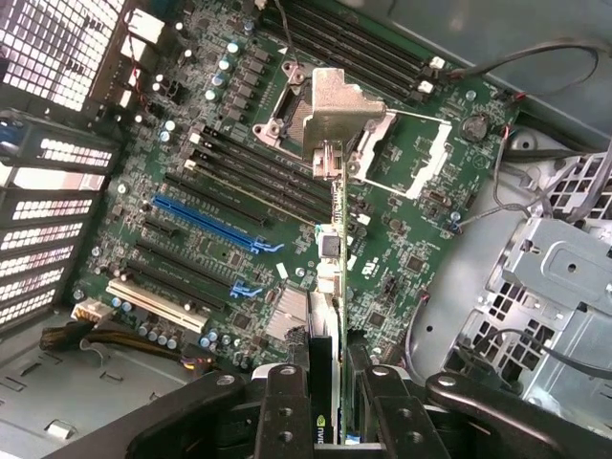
far object the spot at (120, 308) vs the spot at (583, 68): spot at (120, 308)
the spot at (362, 301) depth (from camera) (millimeters): 329
the spot at (116, 208) depth beyond the spot at (584, 404) (millimeters): 58
distance between the green motherboard at (411, 240) and the spot at (120, 308) (millimeters): 258
